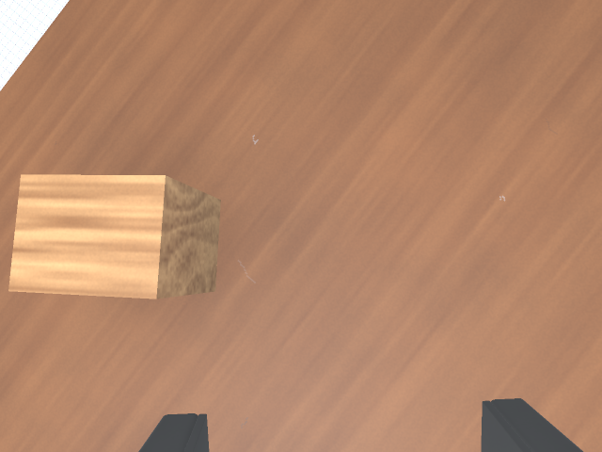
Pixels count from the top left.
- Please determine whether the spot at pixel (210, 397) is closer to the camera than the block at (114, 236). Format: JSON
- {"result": false}
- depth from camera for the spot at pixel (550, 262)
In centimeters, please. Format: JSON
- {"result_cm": 13.4}
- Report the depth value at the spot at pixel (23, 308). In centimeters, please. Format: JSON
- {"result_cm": 16.6}
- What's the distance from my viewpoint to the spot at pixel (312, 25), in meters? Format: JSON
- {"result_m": 0.156}
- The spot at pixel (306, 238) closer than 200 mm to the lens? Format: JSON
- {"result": true}
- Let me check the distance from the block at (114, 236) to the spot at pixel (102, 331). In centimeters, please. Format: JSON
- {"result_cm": 6.0}
